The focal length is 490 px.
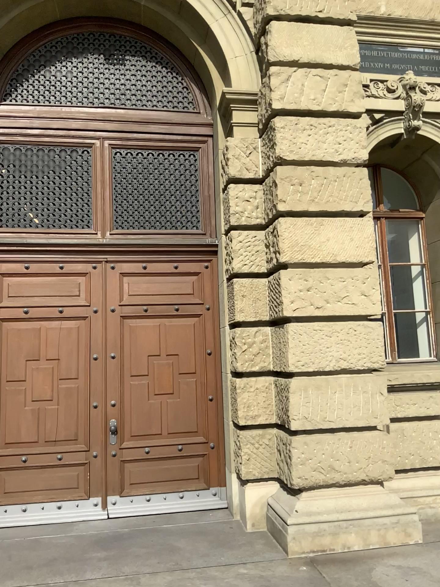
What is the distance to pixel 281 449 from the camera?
15.6 feet

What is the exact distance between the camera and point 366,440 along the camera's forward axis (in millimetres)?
4449

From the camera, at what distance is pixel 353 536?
416 centimetres

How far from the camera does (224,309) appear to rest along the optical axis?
495 cm

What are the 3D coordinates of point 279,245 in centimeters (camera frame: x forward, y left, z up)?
(473, -59, 41)

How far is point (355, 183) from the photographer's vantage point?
4.71 metres

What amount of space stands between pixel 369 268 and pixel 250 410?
1.84 meters

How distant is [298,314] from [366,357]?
751 mm

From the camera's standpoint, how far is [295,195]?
4.87 metres

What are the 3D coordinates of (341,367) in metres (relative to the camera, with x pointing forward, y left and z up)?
(4.48, -1.13, -0.73)

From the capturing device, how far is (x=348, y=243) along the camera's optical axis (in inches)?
182

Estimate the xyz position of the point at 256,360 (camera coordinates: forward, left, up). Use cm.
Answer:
(494, -38, -74)

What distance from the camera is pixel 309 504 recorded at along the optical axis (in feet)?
13.7

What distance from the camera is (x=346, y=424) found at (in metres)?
4.39

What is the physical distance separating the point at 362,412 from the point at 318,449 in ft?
1.73
